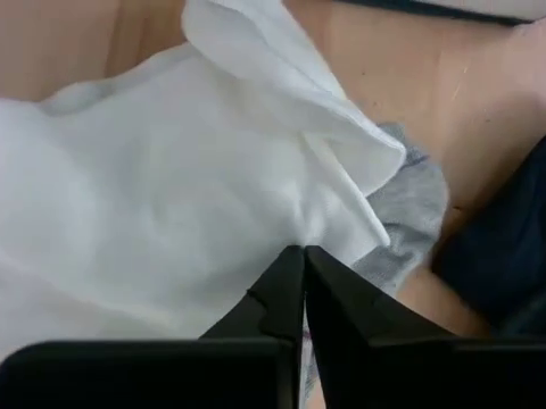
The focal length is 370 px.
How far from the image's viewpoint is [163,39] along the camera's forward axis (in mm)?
125

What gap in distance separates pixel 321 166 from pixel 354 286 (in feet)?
0.171

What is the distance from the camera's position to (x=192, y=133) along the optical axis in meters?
0.118

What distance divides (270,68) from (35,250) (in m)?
0.088

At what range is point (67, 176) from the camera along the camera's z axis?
11.1 cm

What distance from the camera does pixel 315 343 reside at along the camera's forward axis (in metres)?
0.090

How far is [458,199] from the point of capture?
0.136 metres

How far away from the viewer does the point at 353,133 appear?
121mm

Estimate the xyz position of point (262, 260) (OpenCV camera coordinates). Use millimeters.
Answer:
(-3, 17, 116)

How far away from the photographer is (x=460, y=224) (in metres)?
0.136

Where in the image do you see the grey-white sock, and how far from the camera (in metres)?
[141,193], 0.115 metres

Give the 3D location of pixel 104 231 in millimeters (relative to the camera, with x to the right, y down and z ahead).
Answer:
(-51, 8, 112)

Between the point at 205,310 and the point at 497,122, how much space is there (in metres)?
0.129

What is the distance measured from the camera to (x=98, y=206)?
0.112 meters

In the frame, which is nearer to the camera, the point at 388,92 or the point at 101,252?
the point at 101,252

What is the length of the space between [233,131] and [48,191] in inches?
2.28
